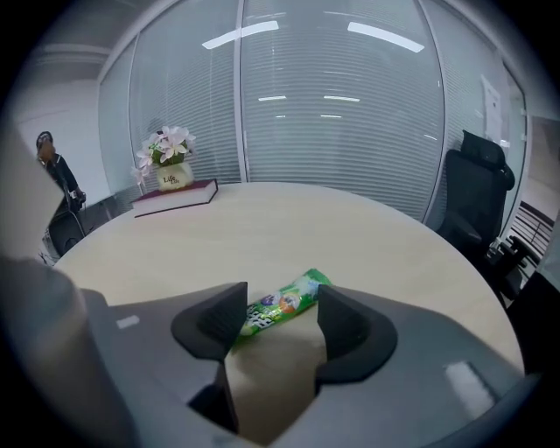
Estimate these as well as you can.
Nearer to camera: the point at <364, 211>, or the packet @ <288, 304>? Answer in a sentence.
The nearer one is the packet @ <288, 304>.
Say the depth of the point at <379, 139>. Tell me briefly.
Estimated at 45.0 cm.
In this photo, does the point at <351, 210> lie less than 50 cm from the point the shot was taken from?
yes
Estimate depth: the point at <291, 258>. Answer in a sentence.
Its depth is about 15.2 cm.
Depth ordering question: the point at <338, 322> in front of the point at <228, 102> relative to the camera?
yes
